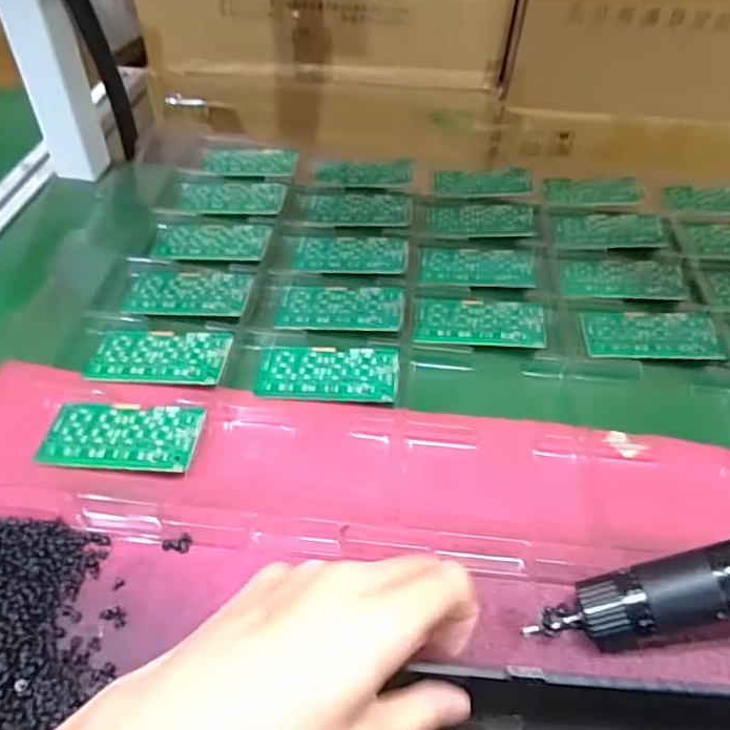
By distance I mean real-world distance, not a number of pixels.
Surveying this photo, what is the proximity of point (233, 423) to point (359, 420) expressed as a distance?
0.264 ft

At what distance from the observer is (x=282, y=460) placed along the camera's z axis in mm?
388

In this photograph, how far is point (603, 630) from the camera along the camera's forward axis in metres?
0.302

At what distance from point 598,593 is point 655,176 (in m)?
0.959

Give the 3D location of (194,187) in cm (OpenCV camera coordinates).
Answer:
(-16.1, -16.8, 59.6)

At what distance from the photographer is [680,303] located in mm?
496

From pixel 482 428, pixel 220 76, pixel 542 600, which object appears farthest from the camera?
pixel 220 76

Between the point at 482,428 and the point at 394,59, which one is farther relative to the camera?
the point at 394,59

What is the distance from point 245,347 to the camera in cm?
44.4

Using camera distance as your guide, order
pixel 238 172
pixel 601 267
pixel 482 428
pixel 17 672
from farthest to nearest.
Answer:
pixel 238 172 > pixel 601 267 > pixel 482 428 > pixel 17 672

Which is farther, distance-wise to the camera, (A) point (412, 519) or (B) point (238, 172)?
(B) point (238, 172)

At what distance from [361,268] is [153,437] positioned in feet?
0.722

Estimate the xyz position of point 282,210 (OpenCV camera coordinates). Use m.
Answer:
(-0.075, -0.139, 0.569)

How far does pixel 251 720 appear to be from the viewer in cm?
21.2

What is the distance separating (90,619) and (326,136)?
0.843m

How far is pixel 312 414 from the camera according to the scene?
16.24 inches

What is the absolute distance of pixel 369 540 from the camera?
349 mm

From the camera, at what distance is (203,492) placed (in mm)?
366

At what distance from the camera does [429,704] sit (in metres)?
0.255

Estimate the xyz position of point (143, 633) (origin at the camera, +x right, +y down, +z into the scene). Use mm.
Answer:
(-111, 135, 315)

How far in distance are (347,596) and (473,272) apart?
334 mm

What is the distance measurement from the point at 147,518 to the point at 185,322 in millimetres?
158

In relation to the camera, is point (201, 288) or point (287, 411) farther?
point (201, 288)
